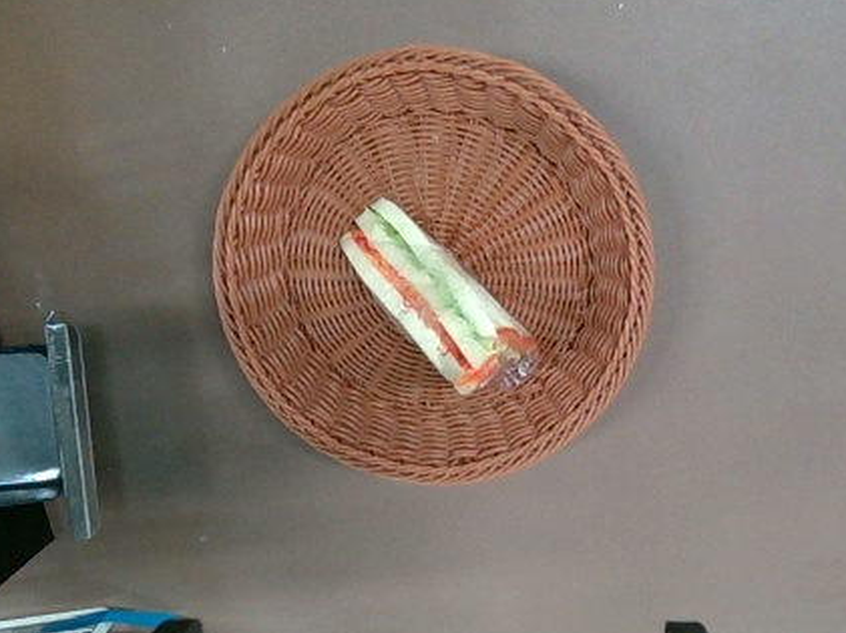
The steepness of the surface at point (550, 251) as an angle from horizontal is 3°.
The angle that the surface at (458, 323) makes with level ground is 39°.
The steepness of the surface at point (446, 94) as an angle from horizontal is 61°.
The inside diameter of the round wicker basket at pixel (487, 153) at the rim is 0.274 metres.
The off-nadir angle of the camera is 15°.
